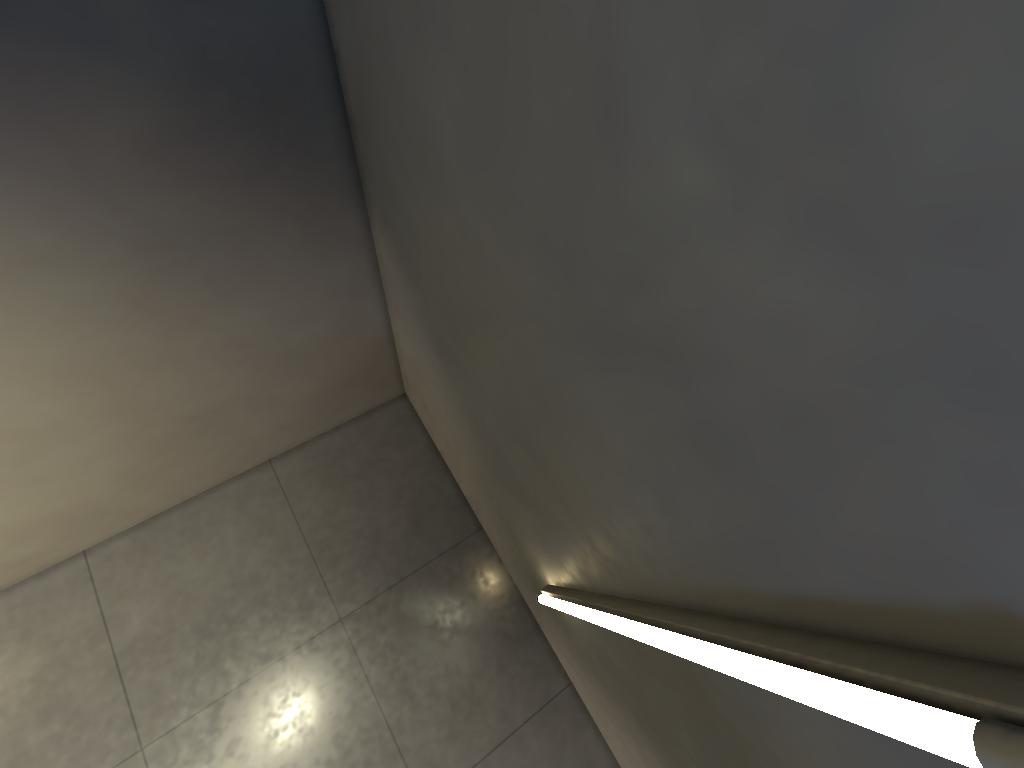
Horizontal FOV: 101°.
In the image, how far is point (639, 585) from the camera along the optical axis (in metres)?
0.706

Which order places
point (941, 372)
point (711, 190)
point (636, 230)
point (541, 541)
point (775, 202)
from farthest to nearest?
point (541, 541)
point (636, 230)
point (711, 190)
point (775, 202)
point (941, 372)

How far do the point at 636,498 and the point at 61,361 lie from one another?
136.4cm

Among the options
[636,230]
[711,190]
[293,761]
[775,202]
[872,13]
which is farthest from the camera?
[293,761]

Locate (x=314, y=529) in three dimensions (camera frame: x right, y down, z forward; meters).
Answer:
(-0.953, 0.702, 2.024)

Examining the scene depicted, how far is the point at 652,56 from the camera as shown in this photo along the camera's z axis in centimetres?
27.4

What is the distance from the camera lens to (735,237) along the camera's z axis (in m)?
0.282

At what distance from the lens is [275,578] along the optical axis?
1.921 meters

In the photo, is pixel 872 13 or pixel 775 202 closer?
pixel 872 13

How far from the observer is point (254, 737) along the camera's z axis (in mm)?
1695

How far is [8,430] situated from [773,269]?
1.726 metres

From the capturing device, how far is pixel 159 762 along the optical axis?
1.625 m

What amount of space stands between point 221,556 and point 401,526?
2.634ft

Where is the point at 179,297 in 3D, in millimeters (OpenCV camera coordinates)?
(-838, -218, 1057)

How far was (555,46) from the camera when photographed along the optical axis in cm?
33.9

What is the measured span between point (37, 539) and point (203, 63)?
192.3 cm

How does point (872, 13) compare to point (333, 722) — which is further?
point (333, 722)

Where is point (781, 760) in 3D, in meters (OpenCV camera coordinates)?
(0.360, 0.503, 0.560)

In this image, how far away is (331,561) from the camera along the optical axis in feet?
6.503

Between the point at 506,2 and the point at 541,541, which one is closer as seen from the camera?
the point at 506,2

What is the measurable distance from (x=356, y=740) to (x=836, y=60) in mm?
2383

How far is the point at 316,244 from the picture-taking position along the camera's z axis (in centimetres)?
115.5

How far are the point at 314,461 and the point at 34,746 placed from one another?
1380 mm
